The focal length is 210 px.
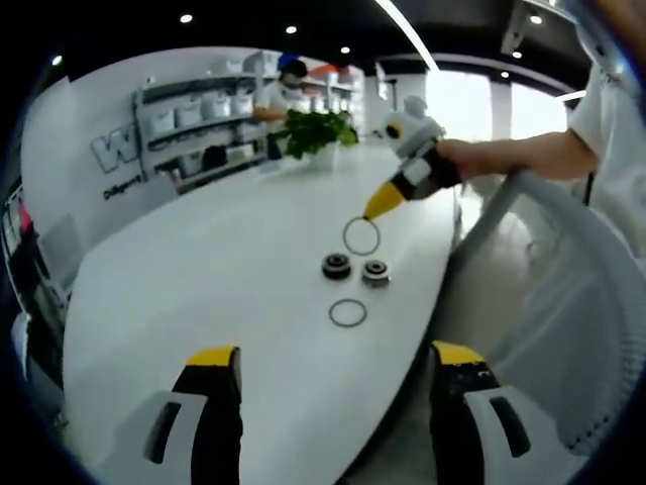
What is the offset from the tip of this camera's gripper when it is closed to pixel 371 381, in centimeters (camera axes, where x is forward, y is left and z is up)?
(5.8, -3.6, -6.8)

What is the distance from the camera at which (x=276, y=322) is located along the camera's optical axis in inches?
9.61

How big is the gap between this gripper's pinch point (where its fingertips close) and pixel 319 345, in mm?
110

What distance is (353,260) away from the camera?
343 mm

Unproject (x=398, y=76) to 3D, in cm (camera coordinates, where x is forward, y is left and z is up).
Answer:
(389.4, -169.5, 429.4)

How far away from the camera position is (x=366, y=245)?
0.376 m

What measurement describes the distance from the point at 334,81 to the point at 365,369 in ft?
13.729

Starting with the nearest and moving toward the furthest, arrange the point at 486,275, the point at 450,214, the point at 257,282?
the point at 486,275 → the point at 257,282 → the point at 450,214

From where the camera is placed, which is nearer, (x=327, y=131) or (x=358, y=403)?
(x=358, y=403)

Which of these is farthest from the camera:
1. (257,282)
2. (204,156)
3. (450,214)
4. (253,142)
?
(253,142)

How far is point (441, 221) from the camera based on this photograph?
437 mm

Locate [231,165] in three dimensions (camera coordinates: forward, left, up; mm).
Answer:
(2110, 1109, 935)

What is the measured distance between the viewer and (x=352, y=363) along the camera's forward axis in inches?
7.62

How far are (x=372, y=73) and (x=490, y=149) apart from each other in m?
5.567

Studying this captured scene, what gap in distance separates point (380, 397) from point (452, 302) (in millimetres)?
175

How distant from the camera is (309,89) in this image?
287.4 cm

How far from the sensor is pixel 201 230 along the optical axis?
1.626 feet

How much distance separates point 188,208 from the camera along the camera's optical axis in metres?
0.690

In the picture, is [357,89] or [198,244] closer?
[198,244]

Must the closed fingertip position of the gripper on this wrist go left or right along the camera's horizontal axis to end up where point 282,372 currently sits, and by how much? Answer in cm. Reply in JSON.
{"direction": "left", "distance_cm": 5.2}

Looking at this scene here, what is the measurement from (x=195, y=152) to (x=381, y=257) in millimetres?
2374

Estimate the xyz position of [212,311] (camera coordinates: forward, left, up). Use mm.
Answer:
(259, 164, -88)

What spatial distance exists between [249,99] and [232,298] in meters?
2.580

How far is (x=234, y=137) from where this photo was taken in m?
2.439

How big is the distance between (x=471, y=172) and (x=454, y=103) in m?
5.180

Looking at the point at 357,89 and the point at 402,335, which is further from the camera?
the point at 357,89

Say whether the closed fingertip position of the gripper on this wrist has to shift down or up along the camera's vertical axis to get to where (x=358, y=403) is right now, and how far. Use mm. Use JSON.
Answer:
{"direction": "down", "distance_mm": 81}
